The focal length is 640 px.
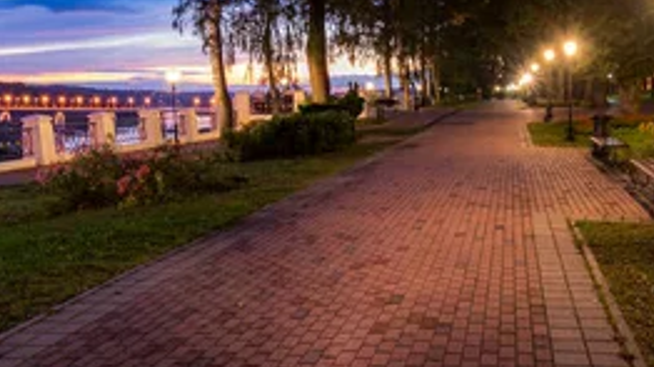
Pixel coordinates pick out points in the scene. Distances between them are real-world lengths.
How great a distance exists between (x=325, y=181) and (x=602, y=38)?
17.0m

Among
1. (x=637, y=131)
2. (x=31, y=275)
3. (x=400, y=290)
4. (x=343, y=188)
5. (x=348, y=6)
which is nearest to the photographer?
(x=400, y=290)

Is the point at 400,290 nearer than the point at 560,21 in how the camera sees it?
Yes

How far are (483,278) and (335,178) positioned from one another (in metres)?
7.63

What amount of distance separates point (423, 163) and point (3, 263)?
9708 mm

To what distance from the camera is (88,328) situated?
18.9 feet

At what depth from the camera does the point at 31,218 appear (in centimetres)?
1086

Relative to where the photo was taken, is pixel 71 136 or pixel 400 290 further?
pixel 71 136

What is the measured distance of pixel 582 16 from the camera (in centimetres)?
2556

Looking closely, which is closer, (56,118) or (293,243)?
(293,243)

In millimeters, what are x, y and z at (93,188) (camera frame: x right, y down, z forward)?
(-3693, 47, 11421)

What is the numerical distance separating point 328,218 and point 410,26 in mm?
31843

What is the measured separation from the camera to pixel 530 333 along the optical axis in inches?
190

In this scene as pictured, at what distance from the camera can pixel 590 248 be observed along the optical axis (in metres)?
7.08

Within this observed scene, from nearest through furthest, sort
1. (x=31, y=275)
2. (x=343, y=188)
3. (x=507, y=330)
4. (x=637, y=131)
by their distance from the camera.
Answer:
(x=507, y=330) → (x=31, y=275) → (x=343, y=188) → (x=637, y=131)

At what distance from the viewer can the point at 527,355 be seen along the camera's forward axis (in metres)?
4.42

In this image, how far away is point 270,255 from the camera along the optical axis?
7686mm

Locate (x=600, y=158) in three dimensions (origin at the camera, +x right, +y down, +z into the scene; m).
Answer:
(6.43, -0.57, 14.19)

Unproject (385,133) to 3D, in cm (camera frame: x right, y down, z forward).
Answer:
(247, -203, 2577)

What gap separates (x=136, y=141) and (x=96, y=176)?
12.9 meters

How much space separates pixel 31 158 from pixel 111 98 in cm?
4660

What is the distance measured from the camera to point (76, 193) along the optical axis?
11411 millimetres

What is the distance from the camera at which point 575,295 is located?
5527 millimetres
